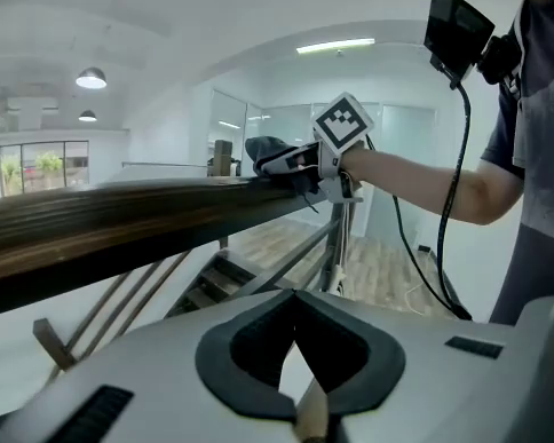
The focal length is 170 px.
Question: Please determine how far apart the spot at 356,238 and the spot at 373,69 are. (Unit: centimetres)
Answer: 287

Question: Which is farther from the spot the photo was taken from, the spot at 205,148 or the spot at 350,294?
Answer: spot at 205,148

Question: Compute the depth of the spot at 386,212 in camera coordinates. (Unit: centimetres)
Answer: 247

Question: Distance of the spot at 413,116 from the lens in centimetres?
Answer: 186

